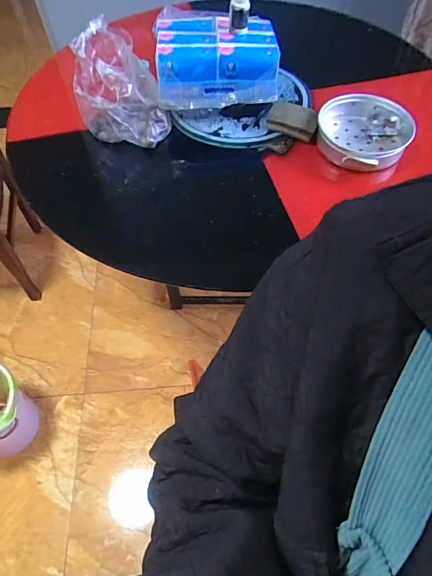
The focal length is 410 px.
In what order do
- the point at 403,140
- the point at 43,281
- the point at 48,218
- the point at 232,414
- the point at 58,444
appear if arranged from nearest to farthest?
the point at 232,414 → the point at 48,218 → the point at 403,140 → the point at 58,444 → the point at 43,281

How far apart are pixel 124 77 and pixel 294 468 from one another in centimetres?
88.3

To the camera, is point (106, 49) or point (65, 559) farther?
point (65, 559)

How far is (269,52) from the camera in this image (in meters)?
0.880

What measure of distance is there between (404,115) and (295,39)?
480 mm

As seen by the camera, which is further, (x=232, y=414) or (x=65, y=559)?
(x=65, y=559)

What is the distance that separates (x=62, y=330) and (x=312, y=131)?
109.5 cm

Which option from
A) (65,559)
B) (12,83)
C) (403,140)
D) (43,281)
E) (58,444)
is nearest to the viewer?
(403,140)

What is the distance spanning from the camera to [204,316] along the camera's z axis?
1.493 meters

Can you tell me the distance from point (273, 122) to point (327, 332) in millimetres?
840

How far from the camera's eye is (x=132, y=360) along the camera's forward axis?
4.715 feet

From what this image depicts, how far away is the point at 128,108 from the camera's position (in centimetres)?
90.9

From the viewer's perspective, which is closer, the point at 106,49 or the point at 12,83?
the point at 106,49

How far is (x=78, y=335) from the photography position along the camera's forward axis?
58.59 inches

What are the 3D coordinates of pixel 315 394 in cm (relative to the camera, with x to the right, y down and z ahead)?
(5.1, 5.5, 20.8)

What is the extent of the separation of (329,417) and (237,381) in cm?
7.9

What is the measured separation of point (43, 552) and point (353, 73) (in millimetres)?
1708

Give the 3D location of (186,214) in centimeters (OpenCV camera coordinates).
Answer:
(-6.2, -15.3, 84.9)

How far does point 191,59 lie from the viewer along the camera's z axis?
2.889ft

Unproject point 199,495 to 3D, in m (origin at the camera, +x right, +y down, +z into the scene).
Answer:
(-0.011, 0.138, 0.268)

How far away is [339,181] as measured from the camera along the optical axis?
89.8 cm

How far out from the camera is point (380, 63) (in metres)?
1.278

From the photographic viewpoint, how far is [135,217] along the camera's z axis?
2.830ft
